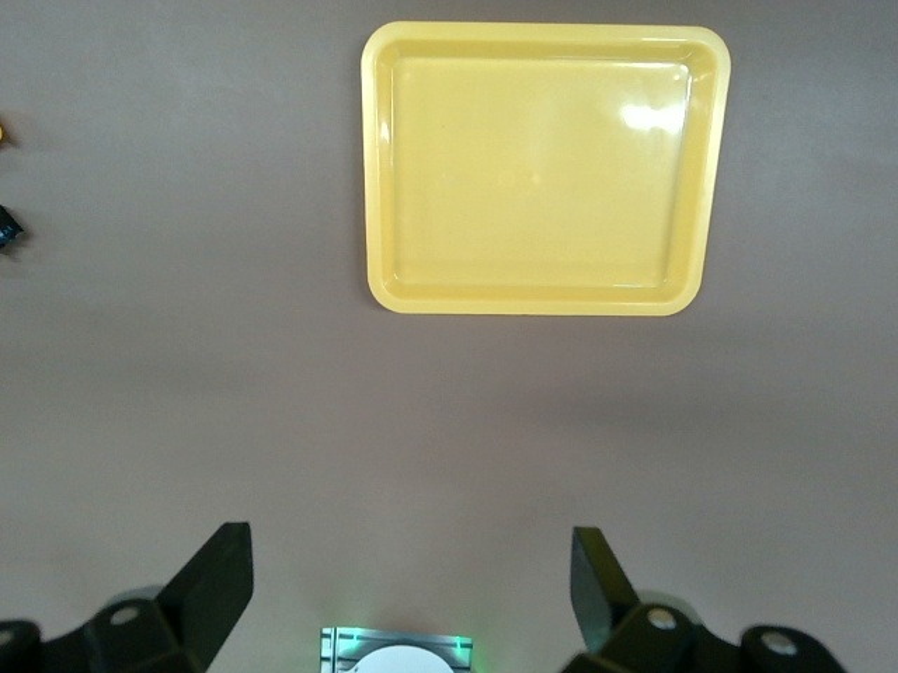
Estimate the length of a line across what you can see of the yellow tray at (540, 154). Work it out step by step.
Actual span: about 33.4 cm
Edge pixels: (365, 167), (715, 171)
Span in pixels = sqrt((715 - 365)^2 + (171 - 167)^2) = 350 px
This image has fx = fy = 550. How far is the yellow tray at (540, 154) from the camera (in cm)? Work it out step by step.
Depth = focal length * actual span / span in pixels = 550 * 33.4 / 350 = 52.5 cm
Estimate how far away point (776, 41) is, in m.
0.50
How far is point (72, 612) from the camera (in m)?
0.69
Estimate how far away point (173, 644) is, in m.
0.10
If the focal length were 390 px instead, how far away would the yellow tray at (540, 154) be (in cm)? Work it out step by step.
Depth = focal length * actual span / span in pixels = 390 * 33.4 / 350 = 37.2 cm
